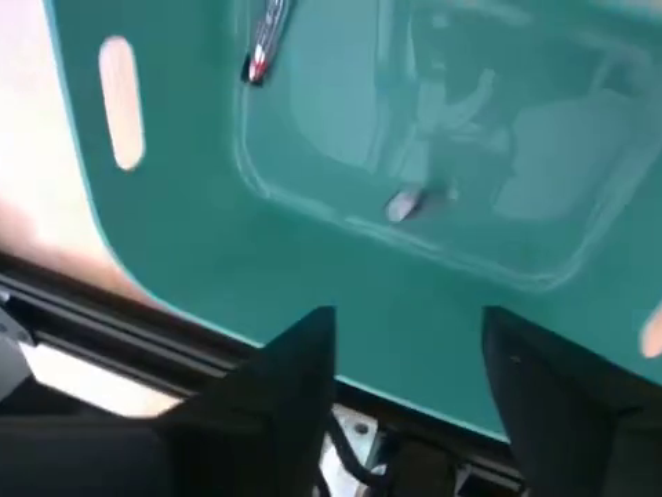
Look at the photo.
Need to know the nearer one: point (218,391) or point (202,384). point (218,391)
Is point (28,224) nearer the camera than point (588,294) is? no
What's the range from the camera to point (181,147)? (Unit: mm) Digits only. 202
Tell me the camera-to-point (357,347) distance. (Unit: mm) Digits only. 190
